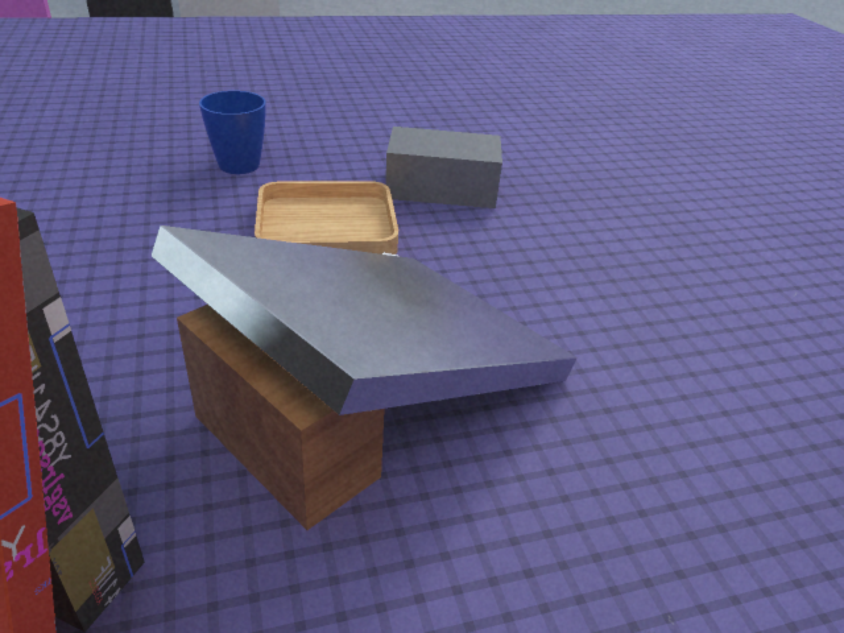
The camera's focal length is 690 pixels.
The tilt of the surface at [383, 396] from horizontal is 90°.
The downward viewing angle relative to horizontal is 38°.
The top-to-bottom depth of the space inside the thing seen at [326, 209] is 11 mm.
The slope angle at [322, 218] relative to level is 0°.
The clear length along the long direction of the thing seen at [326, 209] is 84 mm.
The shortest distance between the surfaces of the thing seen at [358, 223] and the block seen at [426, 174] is 4 mm.
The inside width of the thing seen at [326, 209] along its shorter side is 75 mm.
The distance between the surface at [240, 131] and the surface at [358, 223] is 113 mm.
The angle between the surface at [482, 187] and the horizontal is 90°.
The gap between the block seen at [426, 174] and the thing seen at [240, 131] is 93 mm.
